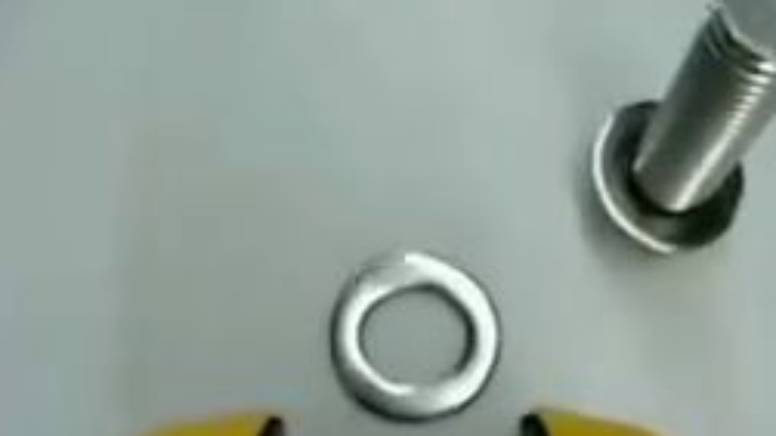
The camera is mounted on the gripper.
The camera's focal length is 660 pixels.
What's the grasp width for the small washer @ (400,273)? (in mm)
35 millimeters
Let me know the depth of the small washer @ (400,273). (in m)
0.141 meters
